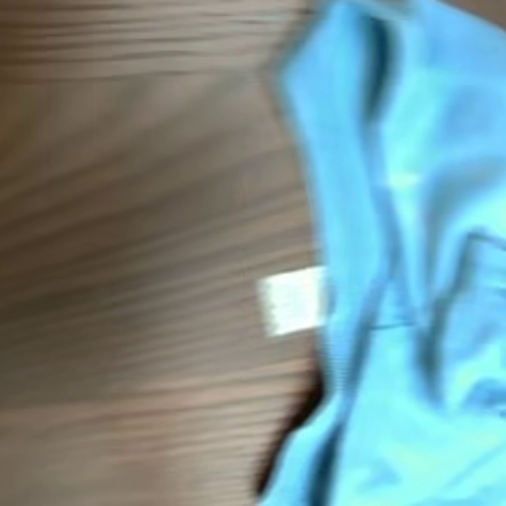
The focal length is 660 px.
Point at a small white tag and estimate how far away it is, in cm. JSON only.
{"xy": [292, 298], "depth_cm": 26.8}
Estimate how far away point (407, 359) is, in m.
0.28
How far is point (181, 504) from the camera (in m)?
0.29
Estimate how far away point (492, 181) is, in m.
0.26
